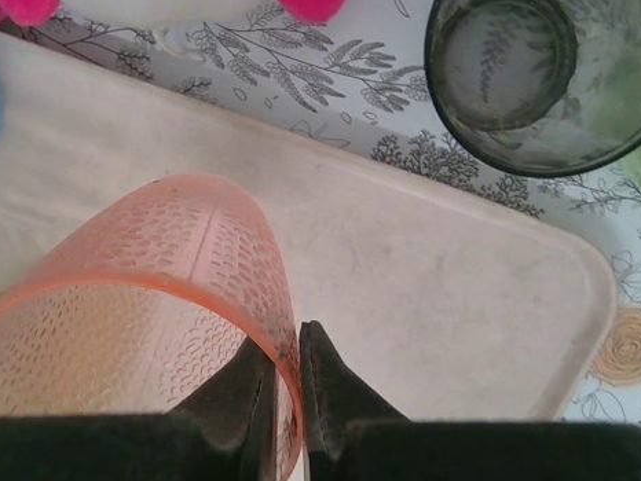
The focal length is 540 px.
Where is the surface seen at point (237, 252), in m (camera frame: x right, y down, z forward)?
(-0.019, 0.003, 0.124)

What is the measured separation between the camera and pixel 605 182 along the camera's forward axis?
234 millimetres

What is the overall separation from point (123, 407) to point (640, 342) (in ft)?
0.740

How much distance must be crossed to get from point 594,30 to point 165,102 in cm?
17.1

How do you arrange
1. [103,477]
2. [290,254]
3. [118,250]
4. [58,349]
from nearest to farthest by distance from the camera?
[103,477]
[118,250]
[58,349]
[290,254]

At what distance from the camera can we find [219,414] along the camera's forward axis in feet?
0.262

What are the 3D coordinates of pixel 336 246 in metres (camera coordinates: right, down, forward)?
(0.007, 0.003, 0.248)

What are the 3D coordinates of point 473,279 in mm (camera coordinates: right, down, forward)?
(69, 18, 247)

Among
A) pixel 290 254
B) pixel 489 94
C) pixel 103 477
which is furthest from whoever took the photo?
pixel 290 254

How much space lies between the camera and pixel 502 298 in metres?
0.248

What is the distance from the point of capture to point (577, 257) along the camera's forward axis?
240 mm

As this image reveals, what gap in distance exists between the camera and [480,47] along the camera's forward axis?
0.224 m

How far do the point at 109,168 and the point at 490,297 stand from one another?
0.185 metres

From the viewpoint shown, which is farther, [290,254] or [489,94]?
[290,254]

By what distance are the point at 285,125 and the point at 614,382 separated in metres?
0.194

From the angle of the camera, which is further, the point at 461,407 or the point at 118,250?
the point at 461,407

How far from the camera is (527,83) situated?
0.225m

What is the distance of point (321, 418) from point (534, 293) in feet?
0.629

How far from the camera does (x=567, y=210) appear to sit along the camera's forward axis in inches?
9.38

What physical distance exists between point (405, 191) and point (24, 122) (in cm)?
17.8

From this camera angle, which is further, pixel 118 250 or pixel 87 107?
pixel 87 107

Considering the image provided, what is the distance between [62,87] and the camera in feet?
0.789

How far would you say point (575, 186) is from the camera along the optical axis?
236 mm
